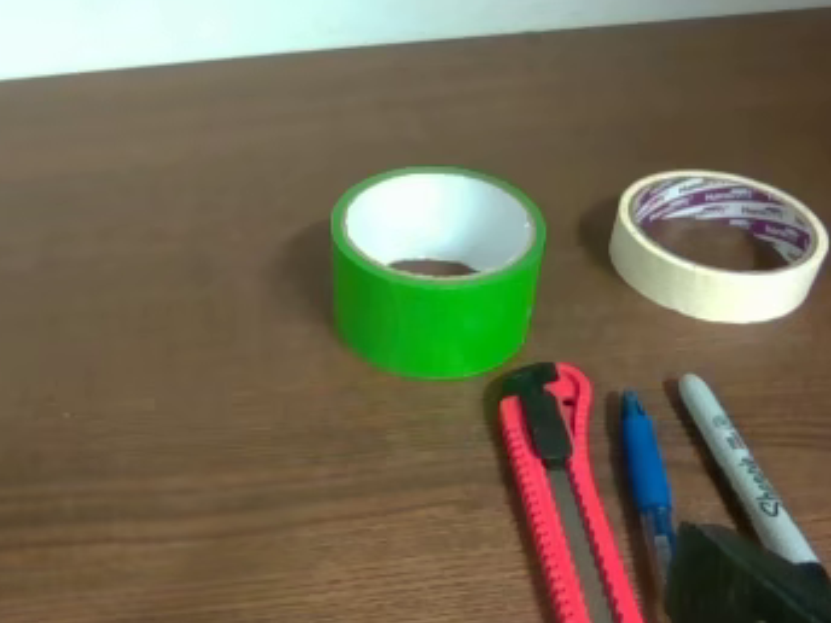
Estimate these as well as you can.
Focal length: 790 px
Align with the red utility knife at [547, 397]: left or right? right
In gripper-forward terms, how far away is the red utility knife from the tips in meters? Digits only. 0.180
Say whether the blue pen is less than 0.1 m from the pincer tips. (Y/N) N.
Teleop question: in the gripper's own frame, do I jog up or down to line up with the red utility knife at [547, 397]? down
